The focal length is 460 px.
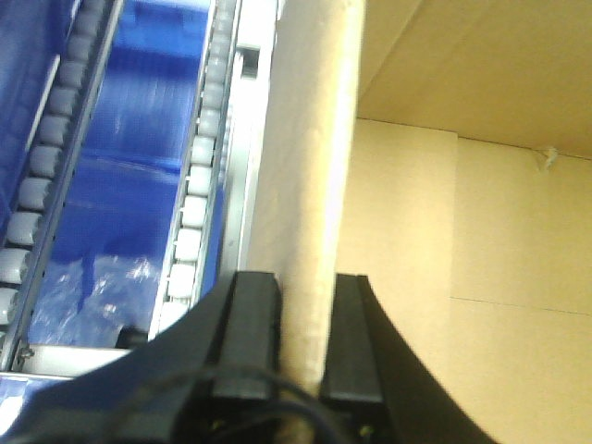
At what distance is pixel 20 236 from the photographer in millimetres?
437

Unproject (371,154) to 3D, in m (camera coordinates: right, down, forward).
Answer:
(0.066, -0.035, 0.345)

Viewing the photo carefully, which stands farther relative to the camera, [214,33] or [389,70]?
[214,33]

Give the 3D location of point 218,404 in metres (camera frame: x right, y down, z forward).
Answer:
(-0.011, 0.034, 0.077)

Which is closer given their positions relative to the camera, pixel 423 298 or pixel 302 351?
pixel 302 351

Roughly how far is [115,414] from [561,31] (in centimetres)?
26.8

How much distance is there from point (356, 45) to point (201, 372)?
0.239 ft

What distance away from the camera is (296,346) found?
9.0 cm

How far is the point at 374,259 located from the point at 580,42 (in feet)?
0.58

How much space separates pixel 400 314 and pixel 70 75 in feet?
1.44

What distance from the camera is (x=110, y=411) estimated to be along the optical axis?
6.3 cm

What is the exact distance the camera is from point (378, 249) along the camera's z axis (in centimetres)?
33.0

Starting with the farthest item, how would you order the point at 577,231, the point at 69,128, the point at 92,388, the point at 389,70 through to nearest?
the point at 69,128, the point at 577,231, the point at 389,70, the point at 92,388

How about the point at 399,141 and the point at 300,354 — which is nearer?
the point at 300,354

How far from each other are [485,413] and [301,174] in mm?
300

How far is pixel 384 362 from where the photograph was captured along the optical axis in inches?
3.31

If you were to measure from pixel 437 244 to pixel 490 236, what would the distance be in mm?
46

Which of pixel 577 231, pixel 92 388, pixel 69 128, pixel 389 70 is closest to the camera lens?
pixel 92 388

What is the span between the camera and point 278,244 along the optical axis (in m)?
0.12

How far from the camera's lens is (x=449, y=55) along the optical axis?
265mm

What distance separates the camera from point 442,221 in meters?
0.35

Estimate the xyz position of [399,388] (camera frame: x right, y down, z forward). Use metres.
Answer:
(0.019, 0.031, 0.077)

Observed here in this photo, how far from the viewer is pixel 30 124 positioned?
1.464 ft
